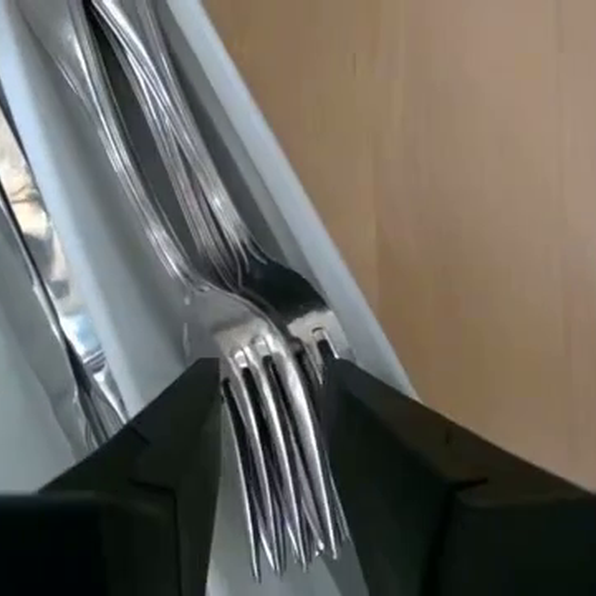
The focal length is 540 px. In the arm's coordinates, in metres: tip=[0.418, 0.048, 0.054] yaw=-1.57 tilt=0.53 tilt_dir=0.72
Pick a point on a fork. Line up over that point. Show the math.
Fork: at (264, 456)
Where the gripper would land: (305, 374)
Gap right in the picture ≈ -0.010 m
Gap up in the picture ≈ -0.021 m
Picture right, in the arm's axes = (cos(yaw), sin(yaw)) = (cos(-1.57), sin(-1.57)) = (0.001, -1.000)
Picture up, in the arm's axes = (-sin(yaw), cos(yaw)) = (1.000, 0.001)
Move = gap right × picture right + gap up × picture up = -0.010 × (0.001, -1.000) + (-0.021) × (1.000, 0.001) = (-0.021, 0.010) m
New position = tip + move = (0.418, 0.048) + (-0.021, 0.010) = (0.397, 0.058) m
Distance to move = √((-0.021)² + 0.010²) = 0.023 m
Lined up before the move (within 0.02 m)? 0.023 ≥ 0.02, so no
